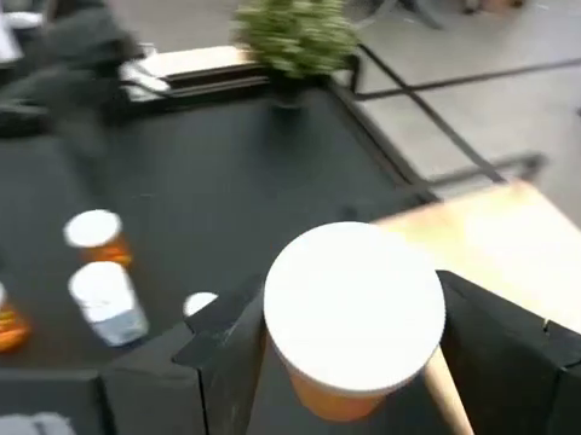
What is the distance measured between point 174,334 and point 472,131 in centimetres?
231.7

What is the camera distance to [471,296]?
0.084 meters

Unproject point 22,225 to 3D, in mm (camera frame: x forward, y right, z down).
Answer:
(487, -324, 10)

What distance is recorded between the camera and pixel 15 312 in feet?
1.262

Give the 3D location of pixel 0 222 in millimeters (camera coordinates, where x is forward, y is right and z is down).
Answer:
(488, -350, 7)

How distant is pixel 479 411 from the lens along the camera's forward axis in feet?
0.255

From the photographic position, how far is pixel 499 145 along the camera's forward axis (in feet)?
6.640

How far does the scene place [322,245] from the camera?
10.3 cm

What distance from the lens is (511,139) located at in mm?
2061

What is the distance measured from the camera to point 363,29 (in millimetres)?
2842

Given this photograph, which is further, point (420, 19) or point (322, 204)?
point (420, 19)

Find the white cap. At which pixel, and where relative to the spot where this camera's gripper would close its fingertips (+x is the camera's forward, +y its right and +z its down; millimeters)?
(354, 305), offset (-17, -1, 2)

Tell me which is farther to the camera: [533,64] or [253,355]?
[533,64]

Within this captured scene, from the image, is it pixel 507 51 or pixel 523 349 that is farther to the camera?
pixel 507 51

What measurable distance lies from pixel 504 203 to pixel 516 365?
319 millimetres

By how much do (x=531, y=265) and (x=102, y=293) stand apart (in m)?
0.358

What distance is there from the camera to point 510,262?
0.981 feet

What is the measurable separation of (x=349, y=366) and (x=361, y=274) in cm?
2.2
